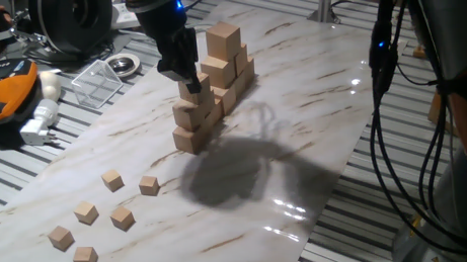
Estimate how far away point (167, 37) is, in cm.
75.2
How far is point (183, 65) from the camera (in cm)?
79.5
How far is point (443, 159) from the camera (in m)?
0.709
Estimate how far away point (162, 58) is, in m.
0.756
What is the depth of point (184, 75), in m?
0.793
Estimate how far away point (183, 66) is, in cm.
79.7
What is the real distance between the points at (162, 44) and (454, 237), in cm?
53.7
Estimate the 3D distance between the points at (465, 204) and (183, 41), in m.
0.516
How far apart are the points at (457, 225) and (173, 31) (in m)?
0.521
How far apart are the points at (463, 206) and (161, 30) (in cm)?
52.7
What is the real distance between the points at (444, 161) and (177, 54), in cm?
45.9
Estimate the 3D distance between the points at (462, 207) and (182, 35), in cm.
51.8
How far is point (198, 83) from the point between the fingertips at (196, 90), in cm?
1.4
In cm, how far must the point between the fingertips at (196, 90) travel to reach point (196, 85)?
2.2
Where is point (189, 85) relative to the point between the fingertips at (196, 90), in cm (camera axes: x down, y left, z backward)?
-0.3, 0.7, 2.8
